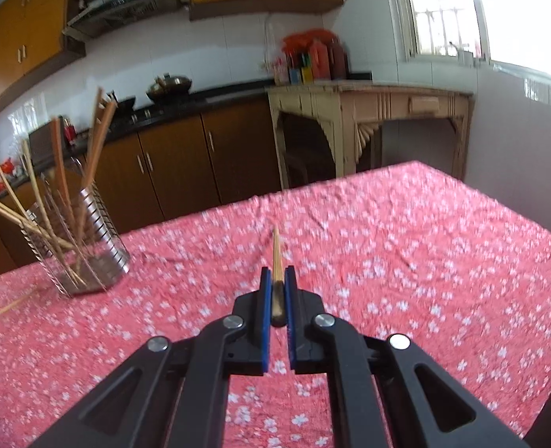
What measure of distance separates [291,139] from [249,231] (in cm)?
111.3

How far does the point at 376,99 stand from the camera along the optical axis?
0.620 meters

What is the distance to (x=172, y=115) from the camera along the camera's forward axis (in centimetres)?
112.8

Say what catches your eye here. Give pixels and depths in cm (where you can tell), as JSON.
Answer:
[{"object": "tabletop", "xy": [437, 254], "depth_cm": 25.0}, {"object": "wire holder", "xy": [85, 242]}]

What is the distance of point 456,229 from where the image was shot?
283 mm

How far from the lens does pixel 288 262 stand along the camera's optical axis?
280 millimetres

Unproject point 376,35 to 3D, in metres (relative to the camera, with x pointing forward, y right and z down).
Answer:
(1.118, 0.657, -1.210)

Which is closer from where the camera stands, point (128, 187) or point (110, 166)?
point (110, 166)

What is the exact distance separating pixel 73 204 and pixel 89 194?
0.079 ft

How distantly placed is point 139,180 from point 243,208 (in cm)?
112.1

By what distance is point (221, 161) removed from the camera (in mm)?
1349

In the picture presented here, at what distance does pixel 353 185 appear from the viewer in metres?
0.434

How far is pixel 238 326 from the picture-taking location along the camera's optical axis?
0.255 feet

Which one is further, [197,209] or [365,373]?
[197,209]

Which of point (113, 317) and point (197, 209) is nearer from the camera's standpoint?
point (113, 317)

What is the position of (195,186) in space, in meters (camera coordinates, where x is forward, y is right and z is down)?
(1.367, -0.474, -0.219)

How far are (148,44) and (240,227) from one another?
1.809 meters

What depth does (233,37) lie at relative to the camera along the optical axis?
1.421 metres
